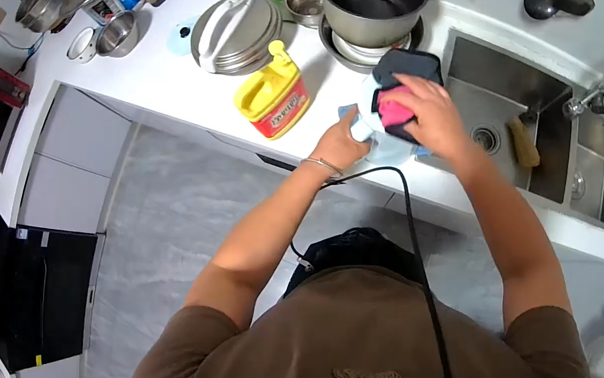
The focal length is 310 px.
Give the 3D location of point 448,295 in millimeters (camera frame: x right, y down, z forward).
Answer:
(646, 490, 1229)

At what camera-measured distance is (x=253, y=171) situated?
151.5 centimetres

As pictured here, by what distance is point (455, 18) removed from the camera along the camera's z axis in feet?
2.37

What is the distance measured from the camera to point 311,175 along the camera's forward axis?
456 millimetres

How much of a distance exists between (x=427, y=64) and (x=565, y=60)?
556 mm

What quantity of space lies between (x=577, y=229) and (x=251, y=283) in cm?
78.7

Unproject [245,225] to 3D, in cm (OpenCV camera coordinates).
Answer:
(-7.8, 5.0, 41.8)

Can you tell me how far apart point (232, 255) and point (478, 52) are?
1.02 metres

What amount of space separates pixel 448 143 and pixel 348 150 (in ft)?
0.50

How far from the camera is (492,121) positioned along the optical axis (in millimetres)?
875

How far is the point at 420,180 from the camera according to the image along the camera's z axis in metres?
0.69

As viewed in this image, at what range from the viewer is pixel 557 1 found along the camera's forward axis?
16.04 inches

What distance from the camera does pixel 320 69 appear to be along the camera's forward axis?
759 millimetres

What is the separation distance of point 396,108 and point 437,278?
1.07 meters

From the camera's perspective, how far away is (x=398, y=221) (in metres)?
1.56

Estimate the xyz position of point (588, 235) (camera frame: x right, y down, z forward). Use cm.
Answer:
(73.1, 13.0, 54.1)

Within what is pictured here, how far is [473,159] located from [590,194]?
810 mm

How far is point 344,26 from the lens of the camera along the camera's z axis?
0.60 meters
